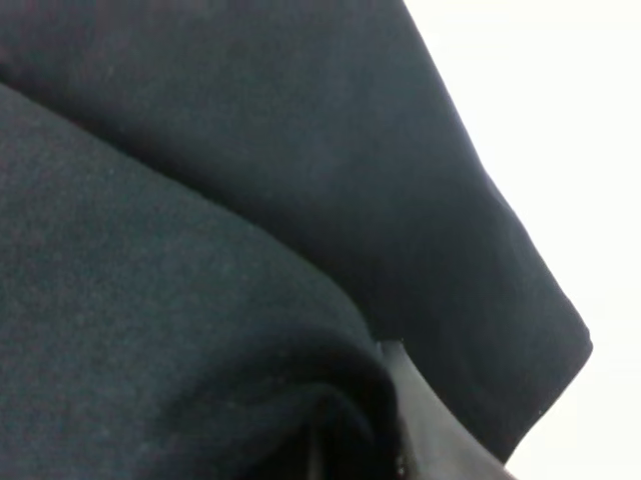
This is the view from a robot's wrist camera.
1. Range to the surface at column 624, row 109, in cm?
That's 30.3 centimeters.
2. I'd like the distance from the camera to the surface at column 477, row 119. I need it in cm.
27.4 centimeters.
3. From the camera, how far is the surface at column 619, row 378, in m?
The camera is 0.285 meters from the surface at column 619, row 378.
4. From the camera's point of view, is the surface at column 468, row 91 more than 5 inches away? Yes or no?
yes
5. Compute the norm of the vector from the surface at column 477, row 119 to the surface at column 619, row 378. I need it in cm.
Best guess: 13.7 centimeters.
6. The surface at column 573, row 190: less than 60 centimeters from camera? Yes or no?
yes
